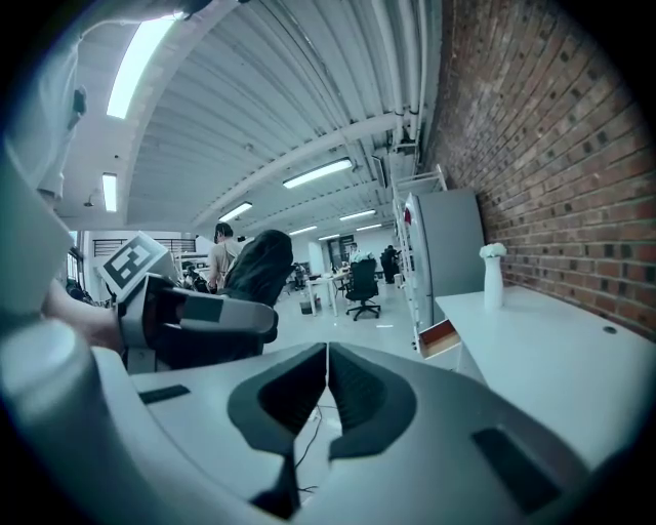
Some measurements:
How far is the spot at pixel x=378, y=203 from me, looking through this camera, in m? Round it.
4.4
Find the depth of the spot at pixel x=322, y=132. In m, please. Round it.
1.9
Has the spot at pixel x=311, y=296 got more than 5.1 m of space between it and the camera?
No.
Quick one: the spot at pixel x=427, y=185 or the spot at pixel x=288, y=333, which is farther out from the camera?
spot at pixel x=288, y=333
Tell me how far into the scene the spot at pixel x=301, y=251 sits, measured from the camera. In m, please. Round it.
4.9
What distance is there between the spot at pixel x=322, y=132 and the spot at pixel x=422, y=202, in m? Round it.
1.8
